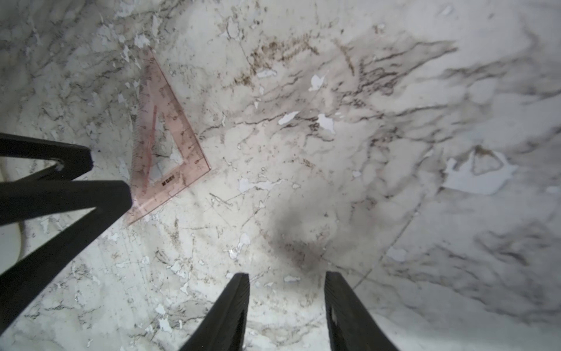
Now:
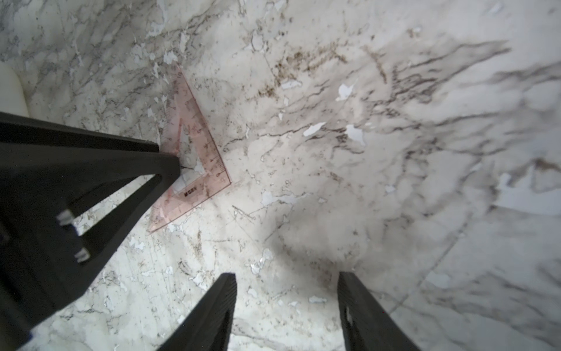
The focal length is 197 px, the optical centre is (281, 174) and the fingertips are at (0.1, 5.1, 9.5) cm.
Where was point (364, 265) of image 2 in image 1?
[334, 244]
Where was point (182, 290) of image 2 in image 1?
[159, 279]
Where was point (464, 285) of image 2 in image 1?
[417, 257]
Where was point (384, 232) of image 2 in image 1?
[351, 214]
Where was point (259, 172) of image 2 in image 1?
[236, 160]
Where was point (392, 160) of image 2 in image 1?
[359, 148]
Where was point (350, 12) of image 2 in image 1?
[322, 6]
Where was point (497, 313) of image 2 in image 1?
[443, 279]
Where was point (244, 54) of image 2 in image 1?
[220, 41]
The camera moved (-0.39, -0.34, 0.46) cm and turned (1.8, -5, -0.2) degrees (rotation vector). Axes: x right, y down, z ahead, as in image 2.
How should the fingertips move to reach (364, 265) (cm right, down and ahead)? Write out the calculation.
Match in image 1: (334, 244)
Lens distortion: small, but non-square pixels can throw off triangulation
Depth ≈ 9.8 cm
Right of the camera ≈ 4.1 cm
Down from the camera ≈ 4.2 cm
Offset = (right, down, depth) − fingertips = (4.1, 4.2, 9.8) − (0.1, 5.1, 9.5) = (4.0, -0.9, 0.3) cm
Between the fingers? maybe
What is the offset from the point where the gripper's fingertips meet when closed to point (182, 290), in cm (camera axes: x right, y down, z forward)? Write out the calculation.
Match in image 1: (159, 279)
Lens distortion: small
Corrected for the turn = (159, 279) rotated by (-1.8, 5, 0.2) degrees = (179, 281)
Parallax in y = 281 − 290 = -9 px, too small to triangulate
Depth ≈ 14.5 cm
Right of the camera ≈ -7.4 cm
Down from the camera ≈ 8.0 cm
Offset = (right, down, depth) − fingertips = (-7.4, 8.0, 14.5) − (0.1, 5.1, 9.5) = (-7.5, 2.9, 5.0) cm
Between the fingers? no
